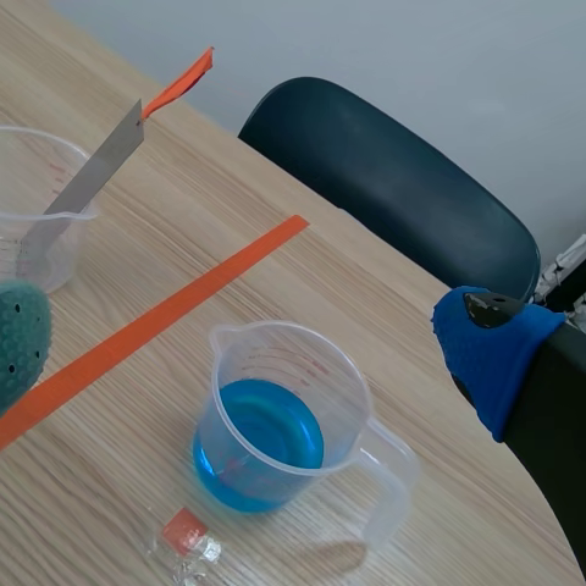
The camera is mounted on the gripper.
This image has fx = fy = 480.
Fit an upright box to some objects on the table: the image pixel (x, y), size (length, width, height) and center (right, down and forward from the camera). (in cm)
1. clear plastic measuring cup: [287, 409], [12.7, 9.1, 8.7], [0.1, 8.5, 28.7] cm

